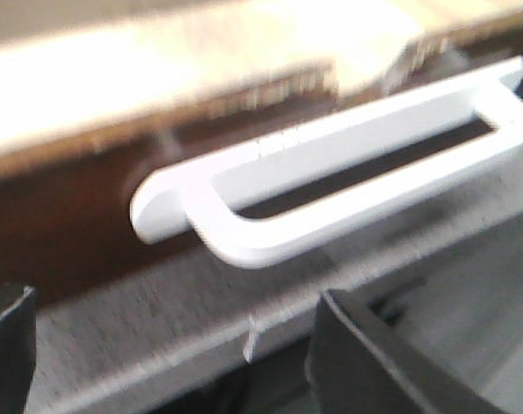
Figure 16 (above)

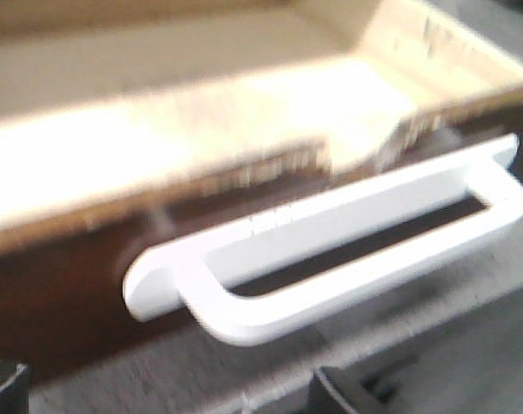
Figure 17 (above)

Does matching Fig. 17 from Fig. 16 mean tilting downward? No
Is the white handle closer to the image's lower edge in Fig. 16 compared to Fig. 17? No
